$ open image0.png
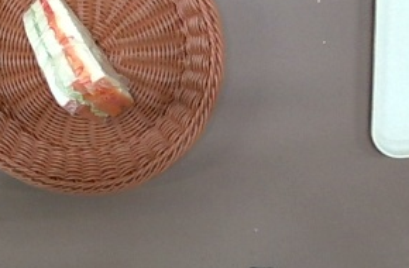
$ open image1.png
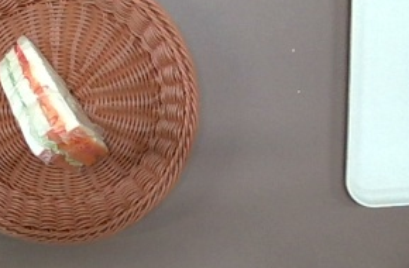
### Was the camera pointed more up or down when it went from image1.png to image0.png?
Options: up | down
down

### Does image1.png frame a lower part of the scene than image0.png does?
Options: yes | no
no

